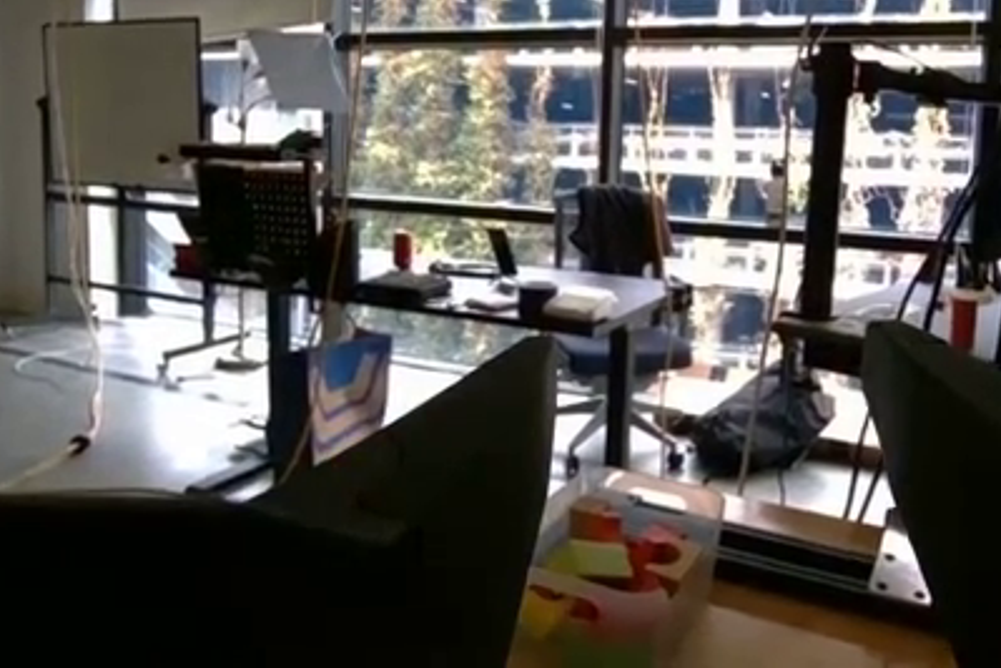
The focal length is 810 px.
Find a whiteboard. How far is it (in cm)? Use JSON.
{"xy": [124, 76], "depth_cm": 358.3}
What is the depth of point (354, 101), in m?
3.606
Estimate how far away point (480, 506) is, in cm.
6.9
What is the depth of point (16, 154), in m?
4.612
